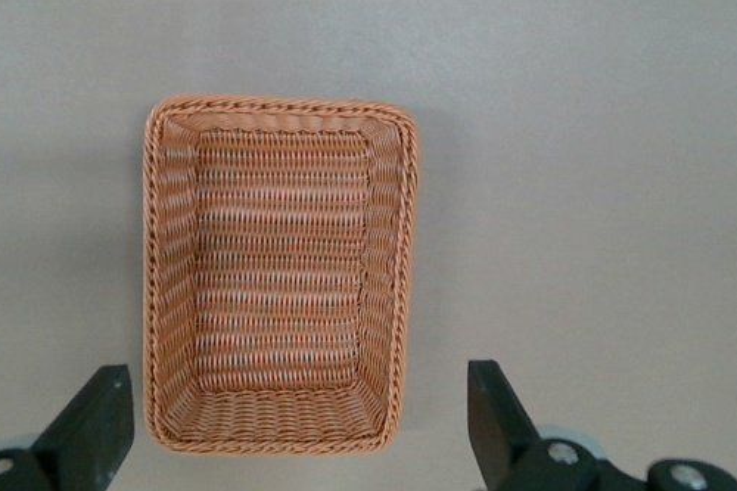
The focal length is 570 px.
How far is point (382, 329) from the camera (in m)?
0.56
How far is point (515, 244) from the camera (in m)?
0.59
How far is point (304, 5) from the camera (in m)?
0.55
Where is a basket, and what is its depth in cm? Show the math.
Position in the image: (280, 199)
Opposite edges: (281, 99), (281, 451)
Size in the image = 451 - 99 = 352 px
Physical size: about 33.6 cm
Distance from the camera = focal length * physical size / size in the image = 570 * 33.6 / 352 = 54.4 cm
